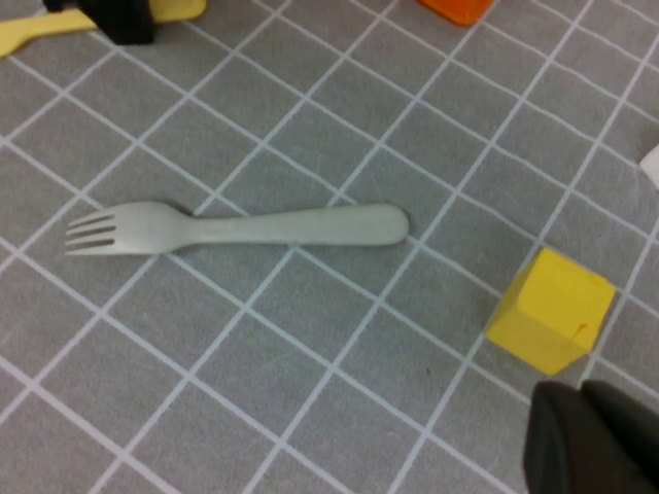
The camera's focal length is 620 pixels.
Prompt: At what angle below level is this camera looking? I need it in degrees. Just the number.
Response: 62

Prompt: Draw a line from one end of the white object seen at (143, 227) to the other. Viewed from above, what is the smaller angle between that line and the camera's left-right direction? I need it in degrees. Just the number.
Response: 6

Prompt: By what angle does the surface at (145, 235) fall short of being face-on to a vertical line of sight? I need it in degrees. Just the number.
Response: 11

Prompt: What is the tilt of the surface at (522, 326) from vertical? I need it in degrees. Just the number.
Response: 2

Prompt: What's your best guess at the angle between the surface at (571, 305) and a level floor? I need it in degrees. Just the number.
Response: 2

